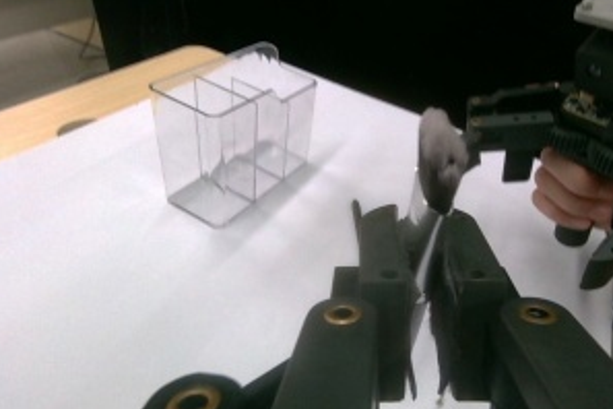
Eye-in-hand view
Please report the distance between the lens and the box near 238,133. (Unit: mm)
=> 316 millimetres
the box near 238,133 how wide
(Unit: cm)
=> 13.2 centimetres
